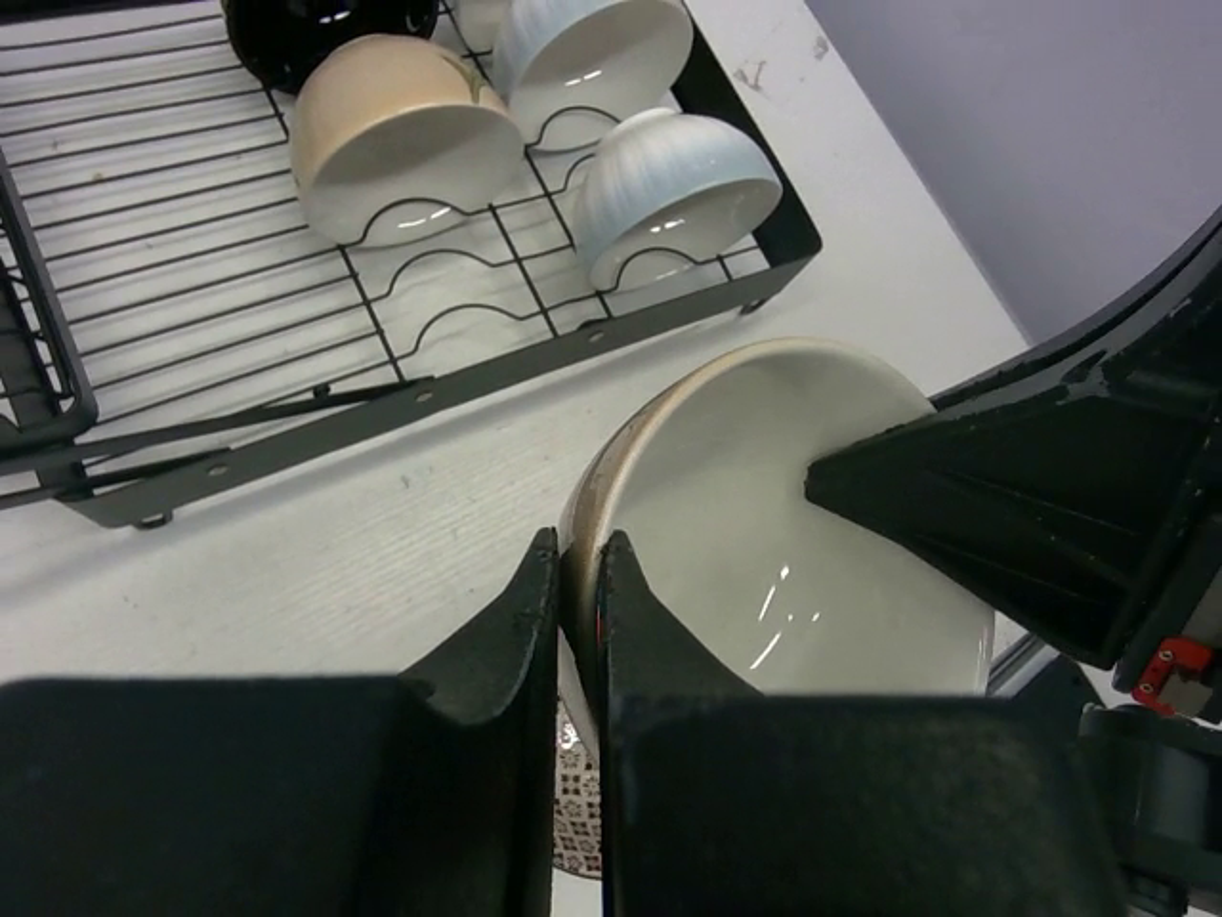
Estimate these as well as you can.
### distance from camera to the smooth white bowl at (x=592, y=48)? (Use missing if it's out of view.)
39.9 cm

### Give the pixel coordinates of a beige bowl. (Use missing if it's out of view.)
(x=401, y=138)

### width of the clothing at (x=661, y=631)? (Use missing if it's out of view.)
missing

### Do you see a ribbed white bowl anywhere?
Yes

